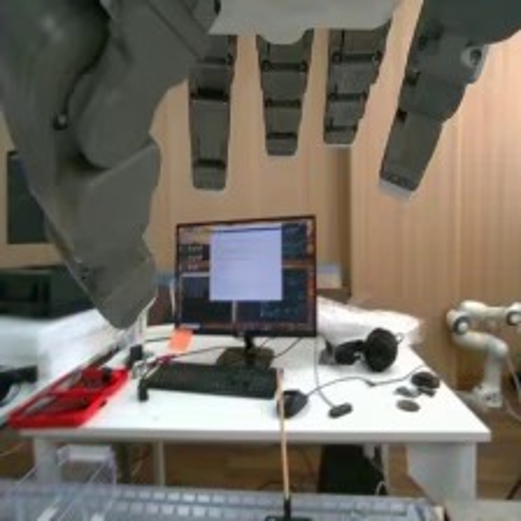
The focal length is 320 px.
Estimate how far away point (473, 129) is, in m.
2.59
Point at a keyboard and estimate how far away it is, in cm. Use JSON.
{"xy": [210, 380], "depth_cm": 100.4}
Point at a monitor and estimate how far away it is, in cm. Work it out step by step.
Pixel: (245, 280)
Edge pixels: (177, 290), (315, 290)
Span in pixels = 315 - 177 = 138 px
Actual span ≈ 51.9 cm
Distance = focal length * actual span / span in pixels = 320 * 51.9 / 138 = 120.3 cm
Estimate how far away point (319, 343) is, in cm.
129.4
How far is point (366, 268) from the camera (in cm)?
257.4
